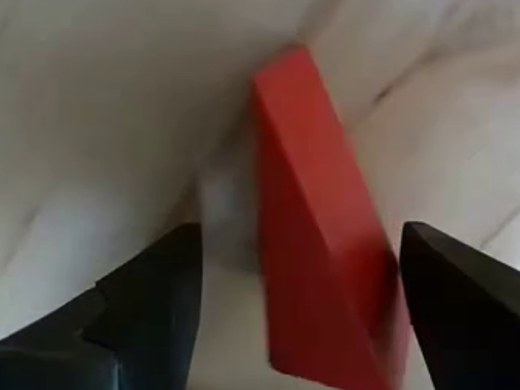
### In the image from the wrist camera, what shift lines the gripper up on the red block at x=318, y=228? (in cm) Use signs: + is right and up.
(0.3, 1.0)

